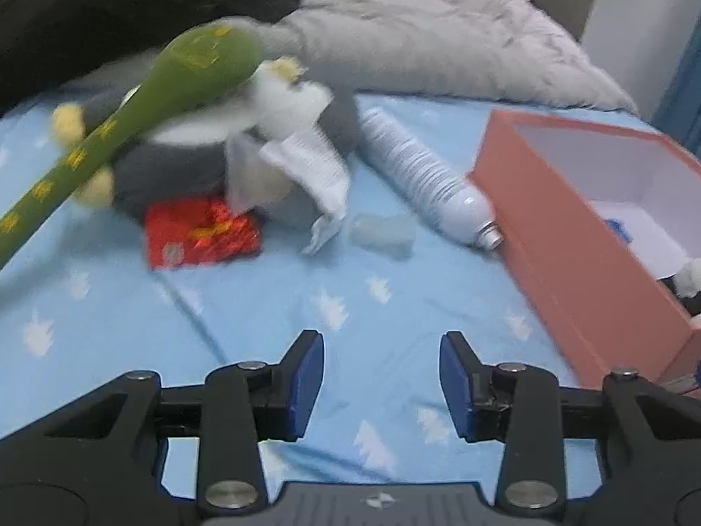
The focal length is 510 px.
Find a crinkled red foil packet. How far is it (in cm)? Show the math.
Position in the image: (201, 234)
Endpoints: (197, 198), (206, 264)
Span in pixels = sqrt((206 - 197)^2 + (264 - 198)^2) = 67 px
Physical span ≈ 5.7 cm
Depth = focal length * physical span / span in pixels = 510 * 5.7 / 67 = 43.4 cm
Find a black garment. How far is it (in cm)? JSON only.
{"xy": [113, 3], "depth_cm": 52.6}
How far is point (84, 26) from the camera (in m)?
0.516
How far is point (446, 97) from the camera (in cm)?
83.0
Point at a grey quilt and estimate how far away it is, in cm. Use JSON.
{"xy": [439, 30], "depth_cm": 80.9}
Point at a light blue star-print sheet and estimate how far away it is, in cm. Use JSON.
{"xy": [65, 315], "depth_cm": 32.7}
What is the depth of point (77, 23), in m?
0.508
